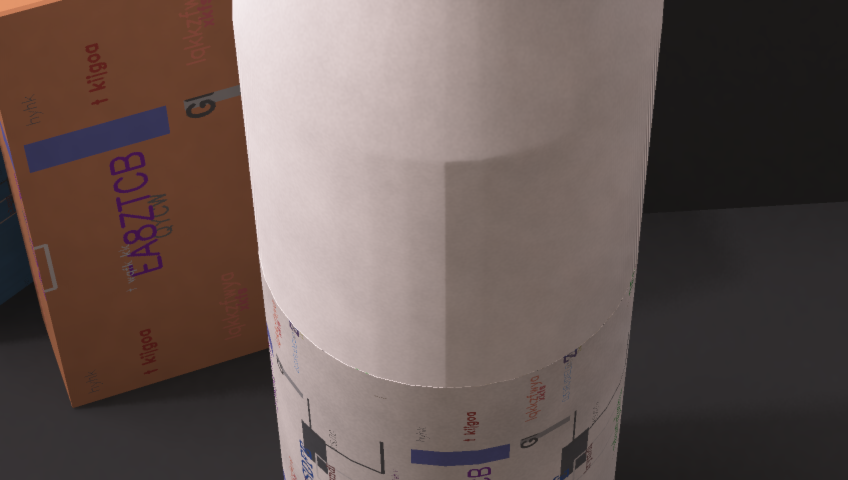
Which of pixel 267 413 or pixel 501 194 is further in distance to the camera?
pixel 267 413

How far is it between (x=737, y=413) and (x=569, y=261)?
218mm

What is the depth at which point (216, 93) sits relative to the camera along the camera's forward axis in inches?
23.27

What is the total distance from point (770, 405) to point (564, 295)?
21.3 centimetres

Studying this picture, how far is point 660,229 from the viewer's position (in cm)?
71.5

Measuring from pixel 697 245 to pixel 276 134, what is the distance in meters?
0.286

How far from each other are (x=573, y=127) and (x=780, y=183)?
28.9 centimetres

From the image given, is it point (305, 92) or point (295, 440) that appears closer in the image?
point (305, 92)

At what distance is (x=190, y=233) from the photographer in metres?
0.631

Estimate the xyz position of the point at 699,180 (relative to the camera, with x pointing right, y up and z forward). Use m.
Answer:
(0.087, 0.019, 0.707)

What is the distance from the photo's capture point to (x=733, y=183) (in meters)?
0.709

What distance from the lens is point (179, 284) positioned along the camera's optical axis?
0.647 metres

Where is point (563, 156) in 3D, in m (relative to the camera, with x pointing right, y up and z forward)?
(0.027, 0.016, 0.439)

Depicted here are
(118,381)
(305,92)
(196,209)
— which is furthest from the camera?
(118,381)

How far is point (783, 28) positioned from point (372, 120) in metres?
0.255

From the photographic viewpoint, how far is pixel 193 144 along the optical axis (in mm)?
603

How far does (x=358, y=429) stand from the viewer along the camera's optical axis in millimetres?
514

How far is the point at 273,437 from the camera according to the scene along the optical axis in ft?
2.191

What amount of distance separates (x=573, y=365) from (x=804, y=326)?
8.14 inches

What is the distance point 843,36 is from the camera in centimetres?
65.8

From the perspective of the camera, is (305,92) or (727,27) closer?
(305,92)

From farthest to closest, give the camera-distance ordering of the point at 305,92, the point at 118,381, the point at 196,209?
the point at 118,381
the point at 196,209
the point at 305,92

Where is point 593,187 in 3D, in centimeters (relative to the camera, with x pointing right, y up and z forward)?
(3.4, 1.1, 45.4)
